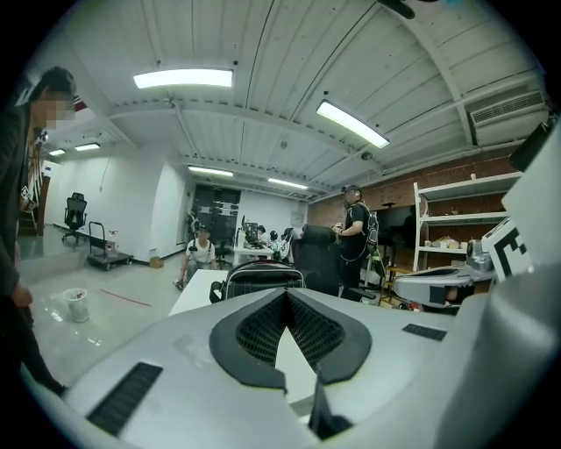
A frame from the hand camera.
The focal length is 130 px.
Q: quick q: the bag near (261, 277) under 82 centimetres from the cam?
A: Yes.
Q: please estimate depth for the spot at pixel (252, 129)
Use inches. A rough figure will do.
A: About 82 inches.
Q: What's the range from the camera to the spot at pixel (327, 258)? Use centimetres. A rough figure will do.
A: About 113 centimetres.
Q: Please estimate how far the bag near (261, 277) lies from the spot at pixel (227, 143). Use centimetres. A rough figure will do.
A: About 312 centimetres.
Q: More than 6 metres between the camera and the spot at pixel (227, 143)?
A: No.
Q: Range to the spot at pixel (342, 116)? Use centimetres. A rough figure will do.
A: About 122 centimetres.
